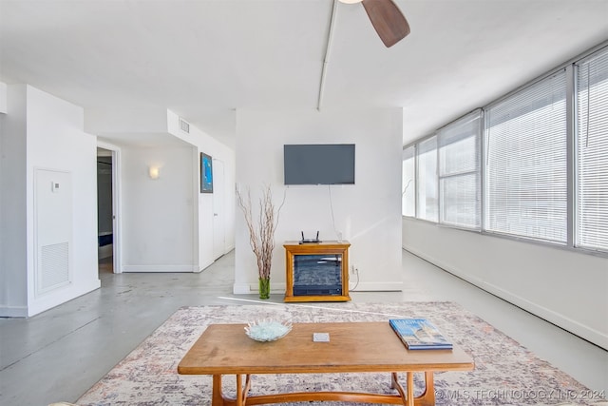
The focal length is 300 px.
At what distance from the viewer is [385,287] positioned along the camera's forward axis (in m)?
4.20

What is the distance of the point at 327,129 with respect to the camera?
4.21m

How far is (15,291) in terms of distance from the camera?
11.0 feet

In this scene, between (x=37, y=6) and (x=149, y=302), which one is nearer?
(x=37, y=6)

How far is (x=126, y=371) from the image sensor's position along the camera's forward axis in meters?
2.19

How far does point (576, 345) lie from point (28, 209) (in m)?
5.56

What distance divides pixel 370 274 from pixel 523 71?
2.93 meters

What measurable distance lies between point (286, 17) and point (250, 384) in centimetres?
248

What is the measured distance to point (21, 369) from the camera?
2.29 meters

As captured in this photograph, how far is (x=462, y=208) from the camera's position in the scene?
192 inches

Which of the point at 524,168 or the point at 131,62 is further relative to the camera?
the point at 524,168

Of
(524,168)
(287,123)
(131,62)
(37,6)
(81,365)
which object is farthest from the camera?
(287,123)

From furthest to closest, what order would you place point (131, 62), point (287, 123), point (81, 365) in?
point (287, 123) > point (131, 62) > point (81, 365)

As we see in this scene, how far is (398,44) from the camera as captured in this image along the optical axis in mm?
2471

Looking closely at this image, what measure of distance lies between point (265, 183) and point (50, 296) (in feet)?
9.57

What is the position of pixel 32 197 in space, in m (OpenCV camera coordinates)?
(-3.07, -0.06, 3.41)

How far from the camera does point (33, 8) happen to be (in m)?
1.98

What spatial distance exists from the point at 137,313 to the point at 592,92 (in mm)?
5028

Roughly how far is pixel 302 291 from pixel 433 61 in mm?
2904

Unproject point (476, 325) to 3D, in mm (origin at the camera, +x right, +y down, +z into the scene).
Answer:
(1687, 1199, 2945)

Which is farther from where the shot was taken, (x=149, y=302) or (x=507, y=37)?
(x=149, y=302)

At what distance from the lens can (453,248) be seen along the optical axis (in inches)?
199

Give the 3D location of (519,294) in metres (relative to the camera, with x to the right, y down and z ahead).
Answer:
(2.49, 1.05, 3.48)
